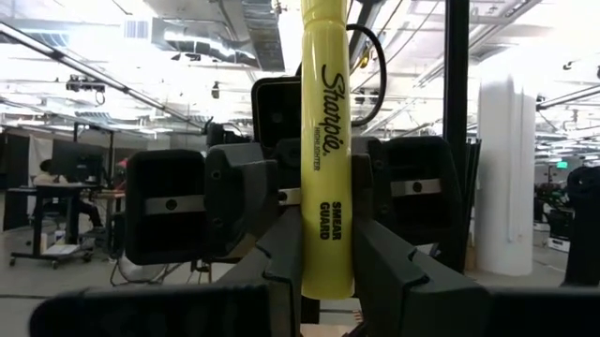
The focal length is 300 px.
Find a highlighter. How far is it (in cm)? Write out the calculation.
Position in the image: (325, 151)
Edge pixels: (301, 150), (351, 149)
Apparent span = sqrt((351 - 301)**2 + (150 - 149)**2) = 50 px
Real span ~ 1.7 cm
Depth = focal length * real span / apparent span = 300 * 1.7 / 50 = 10.2 cm
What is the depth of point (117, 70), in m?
4.45
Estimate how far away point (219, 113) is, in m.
5.04
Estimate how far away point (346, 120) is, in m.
0.10
